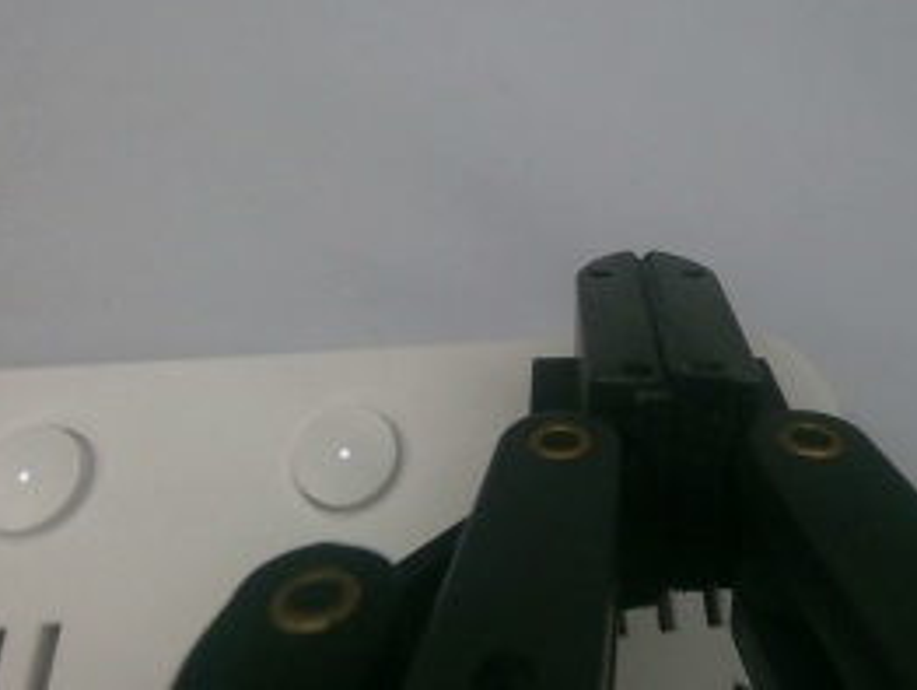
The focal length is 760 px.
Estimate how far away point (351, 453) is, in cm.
10.6
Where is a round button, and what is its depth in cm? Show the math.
Location: (348, 460)
Edge pixels: (295, 458), (400, 458)
Span in the image = 400 − 295 = 105 px
True span ≈ 1.5 cm
Distance from the camera = focal length × true span ÷ span in the image = 760 × 1.5 ÷ 105 = 10.9 cm
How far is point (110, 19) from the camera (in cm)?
18.1
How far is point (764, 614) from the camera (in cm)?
7.0
